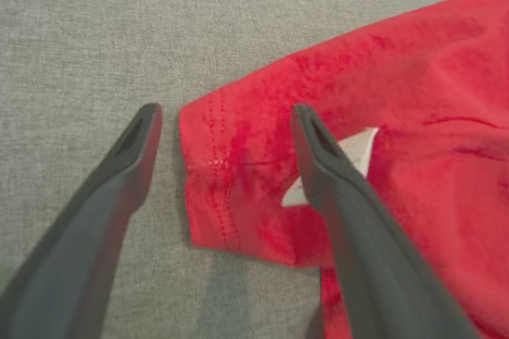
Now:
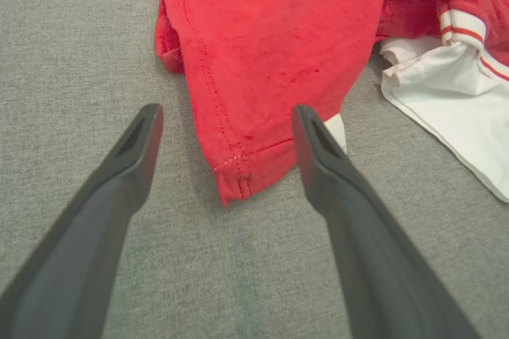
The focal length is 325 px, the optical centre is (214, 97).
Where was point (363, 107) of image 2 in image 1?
hidden
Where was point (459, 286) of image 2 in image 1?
out of view
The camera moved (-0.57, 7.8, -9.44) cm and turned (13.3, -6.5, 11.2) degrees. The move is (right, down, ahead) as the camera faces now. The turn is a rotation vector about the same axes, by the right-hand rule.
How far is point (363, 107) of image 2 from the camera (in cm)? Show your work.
Match in image 1: hidden, so can't triangulate
Depth by eye ≈ 20.8 cm
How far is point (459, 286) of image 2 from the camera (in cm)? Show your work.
Match in image 1: out of view, so can't triangulate
Depth by eye ≈ 15.2 cm
